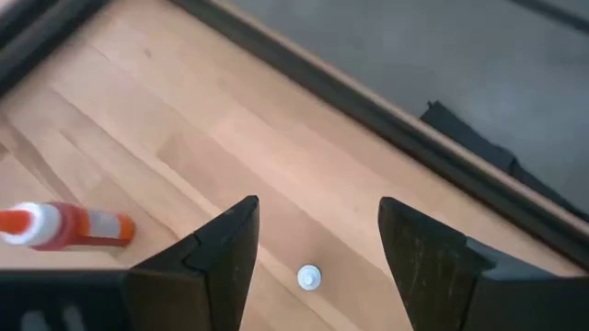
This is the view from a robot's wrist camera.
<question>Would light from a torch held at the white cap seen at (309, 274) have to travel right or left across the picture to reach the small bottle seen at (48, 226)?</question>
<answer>left</answer>
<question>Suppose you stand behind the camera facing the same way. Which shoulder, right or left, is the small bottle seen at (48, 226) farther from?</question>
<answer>right</answer>
